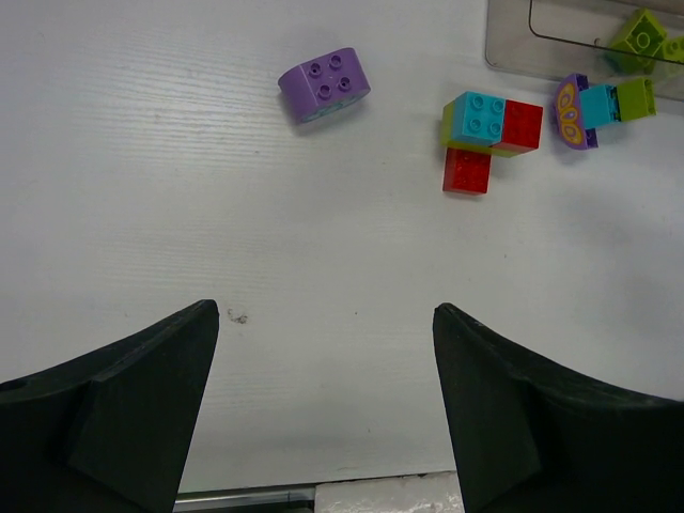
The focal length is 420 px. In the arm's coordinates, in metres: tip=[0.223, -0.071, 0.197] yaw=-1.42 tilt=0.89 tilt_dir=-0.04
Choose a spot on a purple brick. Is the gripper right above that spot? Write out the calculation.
Purple brick: at (325, 86)
Going straight down, the gripper lands at: (277, 281)
Error right in the image ≈ 0.029 m
Error up in the image ≈ 0.138 m
Image right, in the arm's axes = (cos(yaw), sin(yaw)) = (cos(-1.42), sin(-1.42)) = (0.150, -0.989)
Image up, in the arm's axes = (-sin(yaw), cos(yaw)) = (0.989, 0.150)
Move = error right × image right + error up × image up = 0.029 × (0.150, -0.989) + 0.138 × (0.989, 0.150) = (0.141, -0.008) m
Goal = tip + move = (0.223, -0.071) + (0.141, -0.008) = (0.364, -0.079) m
Length of the move = √(0.141² + (-0.008)²) = 0.141 m
Lined up (within 0.02 m)? 0.141 ≥ 0.02, so no
